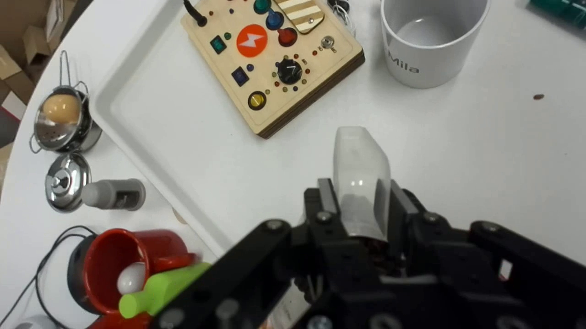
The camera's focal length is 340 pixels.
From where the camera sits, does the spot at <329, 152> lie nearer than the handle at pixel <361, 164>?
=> No
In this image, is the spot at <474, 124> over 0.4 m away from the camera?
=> No
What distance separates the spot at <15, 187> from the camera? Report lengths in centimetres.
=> I'd estimate 55.6 cm.
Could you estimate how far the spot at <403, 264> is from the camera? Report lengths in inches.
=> About 5.4 in.
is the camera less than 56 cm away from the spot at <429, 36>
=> Yes
